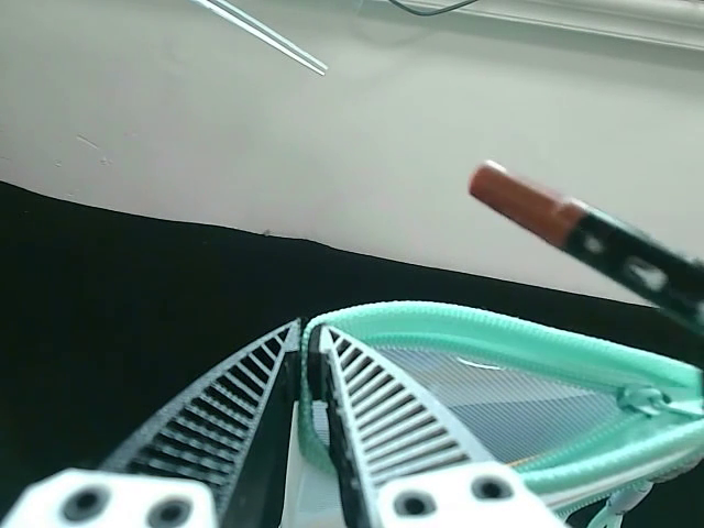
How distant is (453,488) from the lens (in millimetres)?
73

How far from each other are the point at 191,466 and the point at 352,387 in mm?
35

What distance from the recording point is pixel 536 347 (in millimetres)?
152

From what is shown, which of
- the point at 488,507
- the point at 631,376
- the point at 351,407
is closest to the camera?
the point at 488,507

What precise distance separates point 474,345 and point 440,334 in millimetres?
11

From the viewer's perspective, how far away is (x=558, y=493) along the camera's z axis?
0.441 feet

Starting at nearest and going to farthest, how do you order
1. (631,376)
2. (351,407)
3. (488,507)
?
(488,507)
(351,407)
(631,376)

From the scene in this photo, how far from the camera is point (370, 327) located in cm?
15.3

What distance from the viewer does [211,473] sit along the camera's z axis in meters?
0.085

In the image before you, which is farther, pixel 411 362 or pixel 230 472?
pixel 411 362

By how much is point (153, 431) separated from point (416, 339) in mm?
86

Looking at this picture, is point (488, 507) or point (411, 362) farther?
point (411, 362)

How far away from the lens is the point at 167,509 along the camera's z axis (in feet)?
0.230

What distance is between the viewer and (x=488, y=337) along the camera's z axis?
153mm

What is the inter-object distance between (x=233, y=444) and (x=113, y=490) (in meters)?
0.024

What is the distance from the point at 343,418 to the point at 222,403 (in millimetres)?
25

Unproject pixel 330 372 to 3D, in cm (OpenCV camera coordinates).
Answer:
(-0.4, 2.3, 11.2)

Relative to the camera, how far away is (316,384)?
0.422ft

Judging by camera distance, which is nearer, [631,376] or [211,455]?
[211,455]

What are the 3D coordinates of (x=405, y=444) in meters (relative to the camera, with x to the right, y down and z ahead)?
(0.010, 0.031, 0.089)

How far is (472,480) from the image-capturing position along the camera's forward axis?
75mm

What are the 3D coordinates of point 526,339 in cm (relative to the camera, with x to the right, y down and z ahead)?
(5.4, 2.1, 15.2)
